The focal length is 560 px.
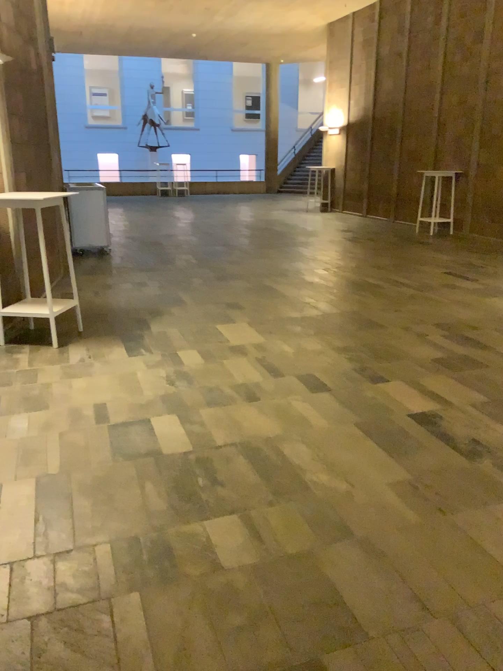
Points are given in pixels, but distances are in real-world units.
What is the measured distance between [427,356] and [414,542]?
2.25m

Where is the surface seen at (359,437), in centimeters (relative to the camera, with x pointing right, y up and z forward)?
(60, -60, 306)

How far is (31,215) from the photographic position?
4.61 m

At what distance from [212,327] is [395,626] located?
3.27 m

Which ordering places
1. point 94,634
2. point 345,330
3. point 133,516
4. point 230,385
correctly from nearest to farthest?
1. point 94,634
2. point 133,516
3. point 230,385
4. point 345,330

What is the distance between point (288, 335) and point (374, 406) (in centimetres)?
139

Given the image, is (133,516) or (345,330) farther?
(345,330)

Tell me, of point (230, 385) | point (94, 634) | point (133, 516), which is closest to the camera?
point (94, 634)

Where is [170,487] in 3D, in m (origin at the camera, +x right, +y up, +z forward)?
(-0.37, -0.74, 2.59)

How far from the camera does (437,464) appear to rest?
9.18ft

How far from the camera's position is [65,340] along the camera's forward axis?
4555 millimetres

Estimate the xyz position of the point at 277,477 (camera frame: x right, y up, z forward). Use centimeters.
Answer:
(13, -72, 268)

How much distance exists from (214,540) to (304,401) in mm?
1408

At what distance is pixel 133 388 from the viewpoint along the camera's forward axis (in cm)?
368

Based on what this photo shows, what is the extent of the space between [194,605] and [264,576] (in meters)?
0.28

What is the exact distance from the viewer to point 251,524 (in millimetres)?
2340

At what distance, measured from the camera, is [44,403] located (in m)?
3.45

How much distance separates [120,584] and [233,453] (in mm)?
999

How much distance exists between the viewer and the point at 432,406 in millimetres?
3447

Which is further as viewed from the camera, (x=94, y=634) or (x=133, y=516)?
(x=133, y=516)

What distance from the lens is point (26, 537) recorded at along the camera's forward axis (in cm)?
224

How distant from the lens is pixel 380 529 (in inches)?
90.9
